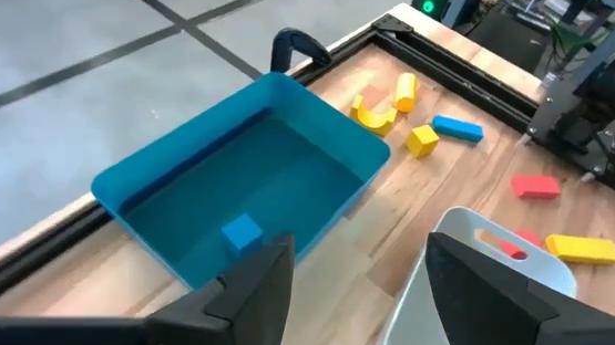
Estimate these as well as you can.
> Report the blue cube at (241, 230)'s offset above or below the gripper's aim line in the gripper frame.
Down 10.4 centimeters
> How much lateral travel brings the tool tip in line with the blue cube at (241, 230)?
Left 10.2 centimeters
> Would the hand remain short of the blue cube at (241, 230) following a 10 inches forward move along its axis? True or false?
False
